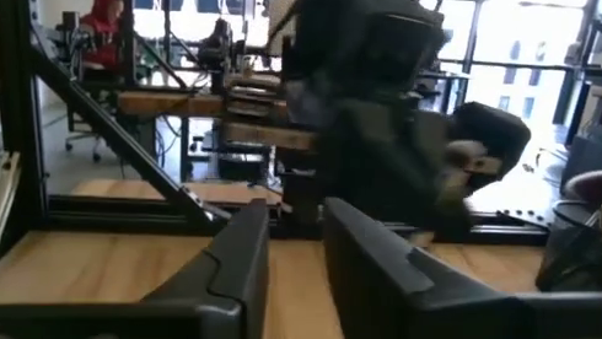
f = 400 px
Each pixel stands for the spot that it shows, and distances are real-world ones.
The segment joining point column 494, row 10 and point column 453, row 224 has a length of 494.8 cm.
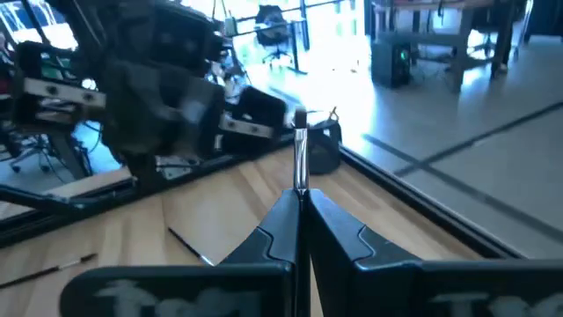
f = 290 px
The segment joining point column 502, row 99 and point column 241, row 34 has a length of 323.2 cm.
